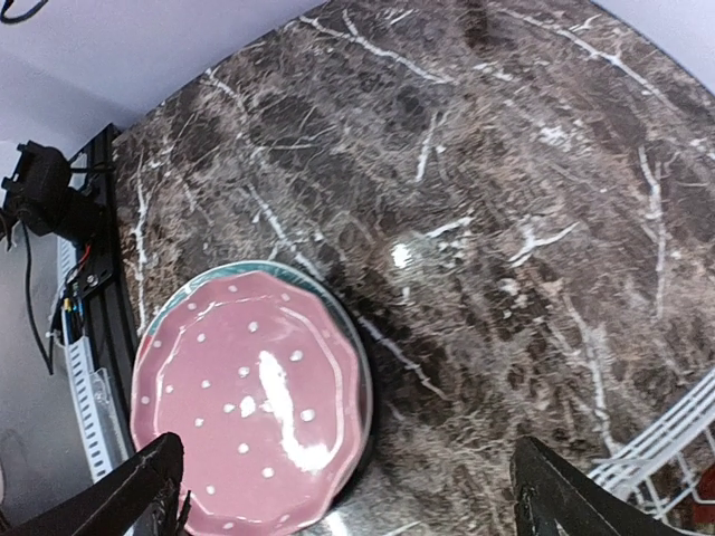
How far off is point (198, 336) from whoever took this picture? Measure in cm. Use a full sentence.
From the viewpoint of this photo, point (198, 336) is 27.9 centimetres away.
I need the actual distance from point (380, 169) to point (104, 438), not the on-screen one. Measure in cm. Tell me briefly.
Straight-line distance, point (380, 169) to point (104, 438): 39.7 centimetres.
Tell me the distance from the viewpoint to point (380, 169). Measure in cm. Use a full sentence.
The camera sees point (380, 169) at a depth of 34.7 centimetres.
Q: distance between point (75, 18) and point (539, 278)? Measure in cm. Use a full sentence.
distance from point (75, 18) to point (539, 278) is roughly 64.4 centimetres
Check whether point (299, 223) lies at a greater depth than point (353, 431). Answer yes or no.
Yes
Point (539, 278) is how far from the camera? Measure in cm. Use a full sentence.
Along the camera's viewing axis, point (539, 278) is 27.4 centimetres out.
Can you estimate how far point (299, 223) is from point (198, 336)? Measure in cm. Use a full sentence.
Going straight from point (198, 336) to point (299, 223) covers 13.8 centimetres.
